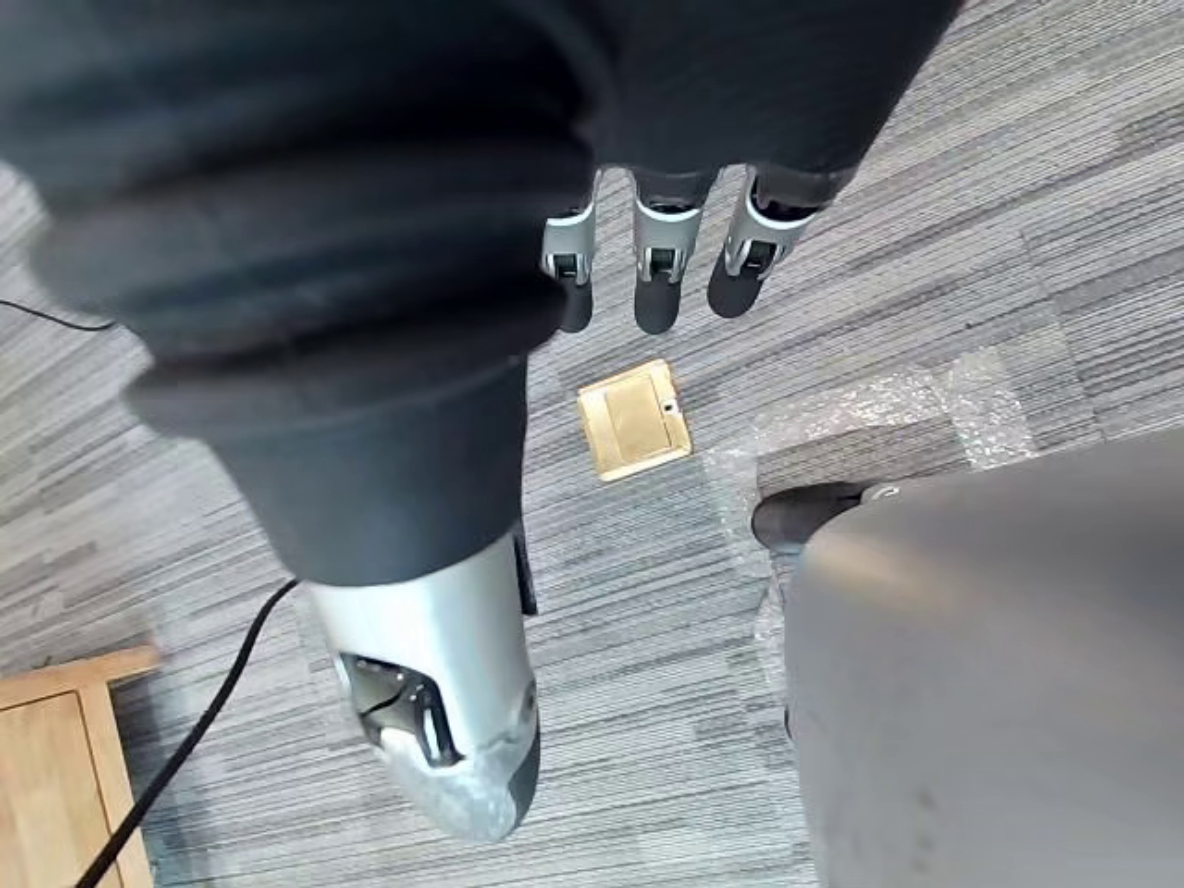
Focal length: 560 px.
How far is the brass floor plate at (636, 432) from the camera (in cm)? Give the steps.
True size ≈ 11.2 cm
Edges: (619, 375), (647, 467)
Apparent size = √((647 − 619)² + (467 − 375)²) = 96 px
Depth = focal length × true size ÷ apparent size = 560 × 11.2 ÷ 96 = 65.3 cm
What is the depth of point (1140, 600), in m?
0.093
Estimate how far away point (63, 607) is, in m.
0.931
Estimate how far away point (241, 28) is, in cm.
3.8
